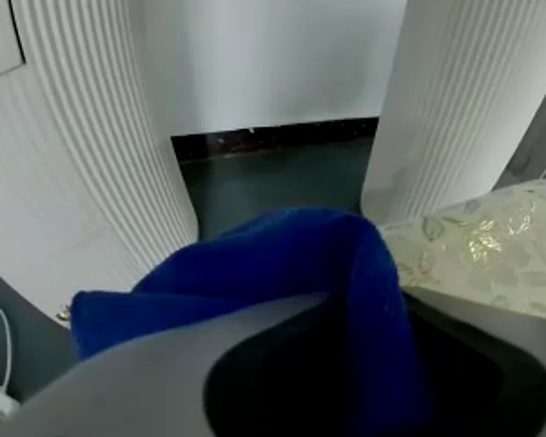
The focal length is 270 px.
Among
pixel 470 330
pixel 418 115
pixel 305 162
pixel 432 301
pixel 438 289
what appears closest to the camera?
pixel 470 330

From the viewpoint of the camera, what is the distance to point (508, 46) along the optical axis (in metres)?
0.223

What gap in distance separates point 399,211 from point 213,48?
604mm

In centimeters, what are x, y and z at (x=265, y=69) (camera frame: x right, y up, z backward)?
(-3.9, 39.8, -69.3)

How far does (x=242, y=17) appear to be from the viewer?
1.882 feet

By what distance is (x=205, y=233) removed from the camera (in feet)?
2.407

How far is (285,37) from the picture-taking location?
62.4 centimetres

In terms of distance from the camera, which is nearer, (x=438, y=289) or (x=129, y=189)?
(x=438, y=289)

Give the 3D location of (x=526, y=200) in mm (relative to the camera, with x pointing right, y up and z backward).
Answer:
(188, 3, -150)

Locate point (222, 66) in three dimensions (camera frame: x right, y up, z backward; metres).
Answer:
(-0.153, 0.385, -0.670)

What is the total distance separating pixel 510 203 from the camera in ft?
0.492

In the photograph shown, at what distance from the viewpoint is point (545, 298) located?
104 millimetres

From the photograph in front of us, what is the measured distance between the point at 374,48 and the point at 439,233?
0.758m

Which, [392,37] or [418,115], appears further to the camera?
[392,37]

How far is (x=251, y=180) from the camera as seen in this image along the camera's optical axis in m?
0.830

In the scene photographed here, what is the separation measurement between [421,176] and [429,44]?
24.6 cm

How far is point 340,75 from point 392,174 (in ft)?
1.360

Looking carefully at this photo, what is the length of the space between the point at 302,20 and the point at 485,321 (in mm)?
753

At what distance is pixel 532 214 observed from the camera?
0.457 ft

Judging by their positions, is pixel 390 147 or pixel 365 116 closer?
pixel 390 147

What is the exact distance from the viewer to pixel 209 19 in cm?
56.9

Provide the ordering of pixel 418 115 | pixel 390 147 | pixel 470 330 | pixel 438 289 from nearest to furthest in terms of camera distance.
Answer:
pixel 470 330 → pixel 438 289 → pixel 418 115 → pixel 390 147

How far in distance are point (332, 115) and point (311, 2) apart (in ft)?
1.222
